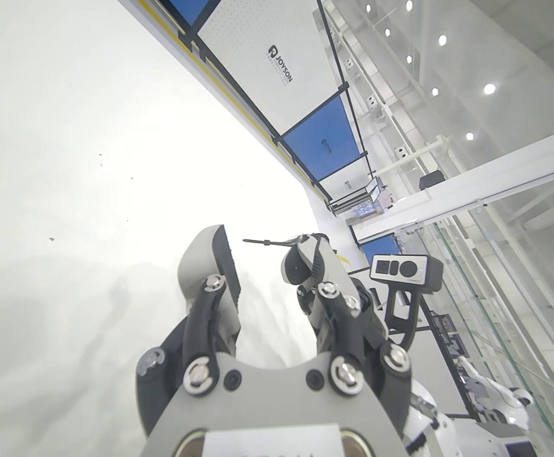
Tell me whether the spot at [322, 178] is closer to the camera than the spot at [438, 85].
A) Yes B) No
A
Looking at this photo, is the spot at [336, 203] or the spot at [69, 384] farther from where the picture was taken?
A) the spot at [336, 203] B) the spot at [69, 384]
A
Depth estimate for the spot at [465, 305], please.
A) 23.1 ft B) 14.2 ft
B
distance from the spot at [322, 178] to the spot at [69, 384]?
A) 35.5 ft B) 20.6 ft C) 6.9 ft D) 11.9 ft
D
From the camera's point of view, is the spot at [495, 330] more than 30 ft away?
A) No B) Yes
A
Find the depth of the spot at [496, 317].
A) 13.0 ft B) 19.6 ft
A
